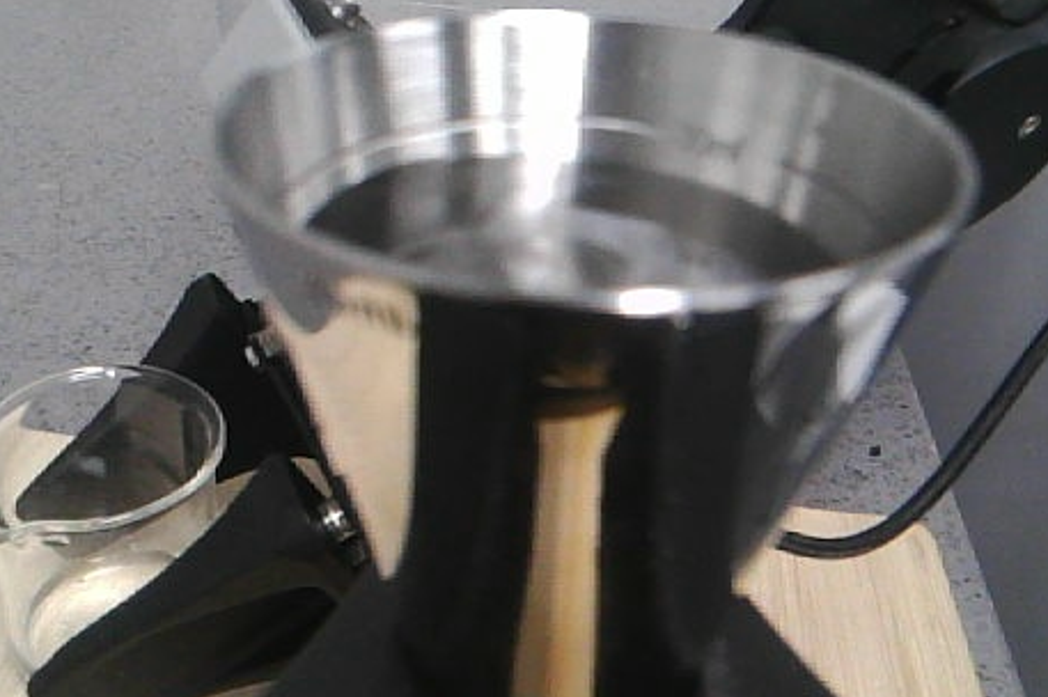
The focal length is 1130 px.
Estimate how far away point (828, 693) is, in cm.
8.1
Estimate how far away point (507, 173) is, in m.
0.101
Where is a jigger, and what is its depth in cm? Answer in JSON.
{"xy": [588, 267], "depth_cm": 10.2}
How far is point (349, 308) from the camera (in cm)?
6.0
